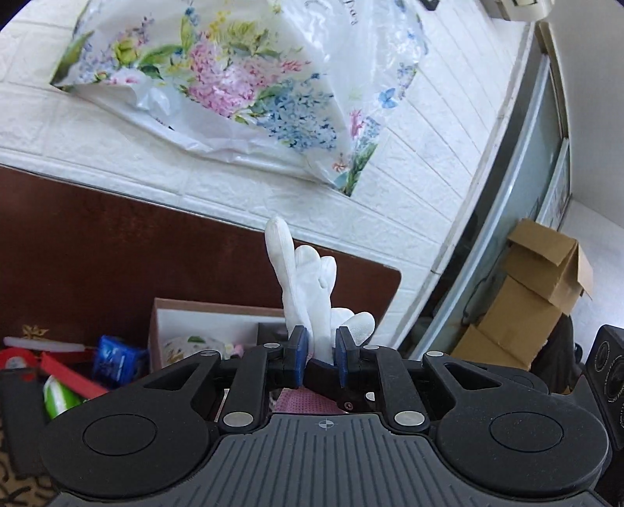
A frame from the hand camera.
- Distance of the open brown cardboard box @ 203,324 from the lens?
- Maybe 0.393 m.
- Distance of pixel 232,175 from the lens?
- Maybe 0.369 m.
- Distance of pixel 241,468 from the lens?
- Maybe 0.044 m.
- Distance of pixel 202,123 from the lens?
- Maybe 0.290 m.
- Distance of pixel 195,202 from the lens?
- Maybe 0.357 m.
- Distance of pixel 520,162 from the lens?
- Maybe 0.842 m.
